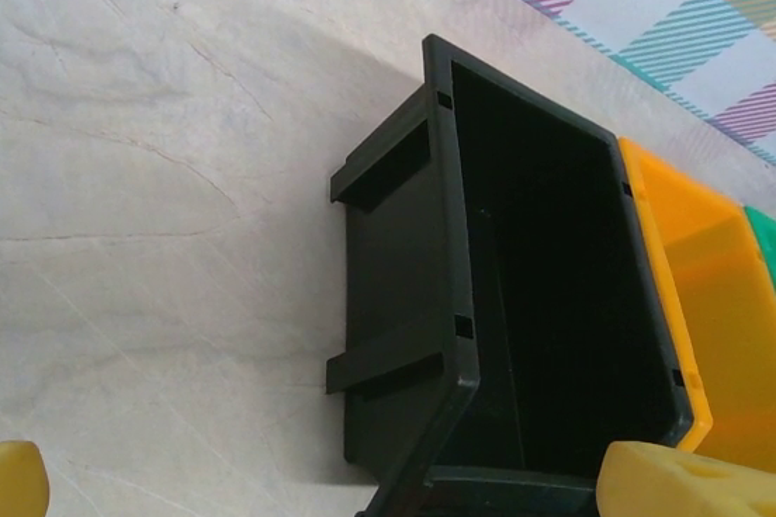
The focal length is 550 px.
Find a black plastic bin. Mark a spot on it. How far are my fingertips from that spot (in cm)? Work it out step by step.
Where the fingertips would meet: pixel (322, 473), depth: about 9.3 cm
Black plastic bin: pixel (512, 350), depth: about 27.7 cm
Ahead = object depth - fingertip depth = 27.7 - 9.3 = 18.4 cm
Right of the fingertips: about 9.7 cm
Down from the fingertips: about 0.8 cm
Total distance = sqrt(ahead^2 + right^2 + down^2) = sqrt(18.4^2 + 9.7^2 + 0.8^2) = 20.8 cm
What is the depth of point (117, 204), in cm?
20.9
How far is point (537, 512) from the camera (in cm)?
20.7
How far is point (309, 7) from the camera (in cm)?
31.4
